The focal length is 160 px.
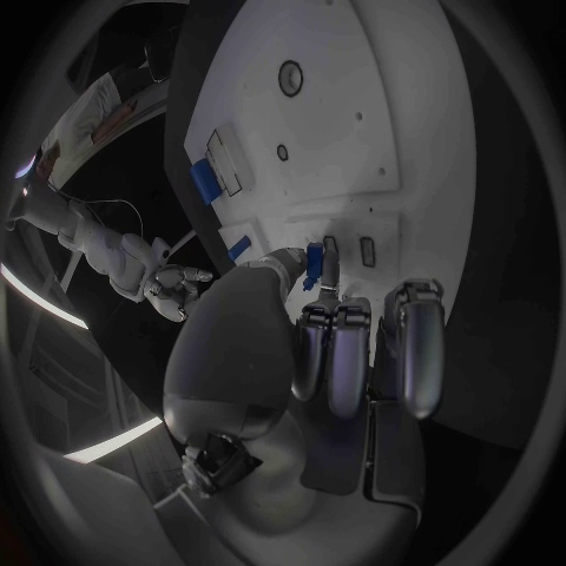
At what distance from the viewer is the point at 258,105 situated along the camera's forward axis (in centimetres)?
10.5

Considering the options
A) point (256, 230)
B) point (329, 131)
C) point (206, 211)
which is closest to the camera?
point (329, 131)

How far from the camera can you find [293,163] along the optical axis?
0.397 ft

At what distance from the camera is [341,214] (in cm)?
12.5

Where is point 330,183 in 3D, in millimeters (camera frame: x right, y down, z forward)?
(34, -60, 109)

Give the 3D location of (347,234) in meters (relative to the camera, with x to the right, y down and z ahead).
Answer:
(0.051, -0.033, 0.125)

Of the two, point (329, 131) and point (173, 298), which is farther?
point (173, 298)

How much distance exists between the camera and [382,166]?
7.7 cm

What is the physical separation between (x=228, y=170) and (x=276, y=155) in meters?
0.078

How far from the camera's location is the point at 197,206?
0.386 m

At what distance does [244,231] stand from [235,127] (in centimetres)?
12.2

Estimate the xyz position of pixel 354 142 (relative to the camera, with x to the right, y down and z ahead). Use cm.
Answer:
(4.3, -7.1, 8.0)

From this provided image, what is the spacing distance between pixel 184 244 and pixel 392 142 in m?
1.371

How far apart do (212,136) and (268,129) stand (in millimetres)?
79

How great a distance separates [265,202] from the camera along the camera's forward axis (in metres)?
0.187

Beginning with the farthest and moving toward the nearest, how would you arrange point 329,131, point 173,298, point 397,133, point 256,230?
point 173,298 → point 256,230 → point 329,131 → point 397,133

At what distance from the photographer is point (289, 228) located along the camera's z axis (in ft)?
0.563

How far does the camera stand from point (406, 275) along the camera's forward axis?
0.363ft

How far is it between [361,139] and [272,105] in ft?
0.245

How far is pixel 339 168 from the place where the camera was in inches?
3.85

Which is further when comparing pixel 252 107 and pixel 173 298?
pixel 173 298

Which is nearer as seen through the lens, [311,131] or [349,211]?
[311,131]
